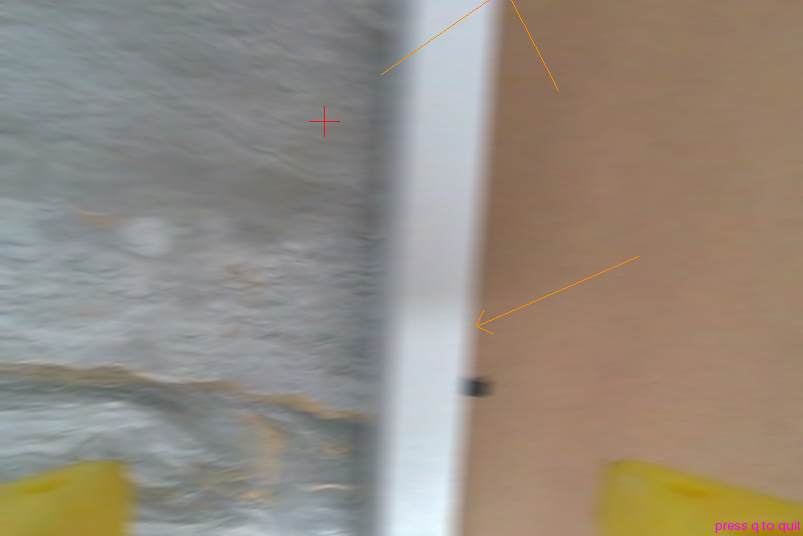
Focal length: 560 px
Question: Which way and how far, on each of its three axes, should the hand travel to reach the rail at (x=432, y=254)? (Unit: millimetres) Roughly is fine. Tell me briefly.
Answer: Looks like 17 millimeters right, 19 millimeters up and 59 millimeters forward.

